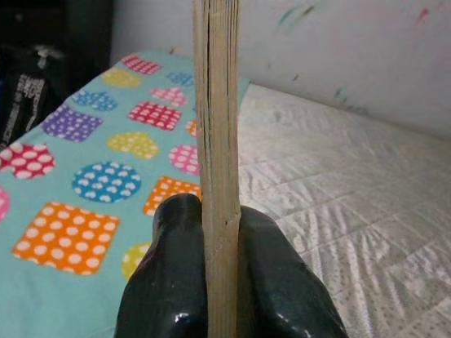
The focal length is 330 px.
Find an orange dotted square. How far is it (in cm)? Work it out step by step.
Position in the image: (68, 238)
Endpoints: (27, 228), (108, 248)
Apparent size = √((108 - 27)² + (248 - 228)²) = 83 px
Real size ≈ 13.3 cm
Distance from the camera = focal length · real size / apparent size = 330 · 13.3 / 83 = 52.9 cm
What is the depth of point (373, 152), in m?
1.09
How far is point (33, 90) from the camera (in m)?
1.13
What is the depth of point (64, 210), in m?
0.58
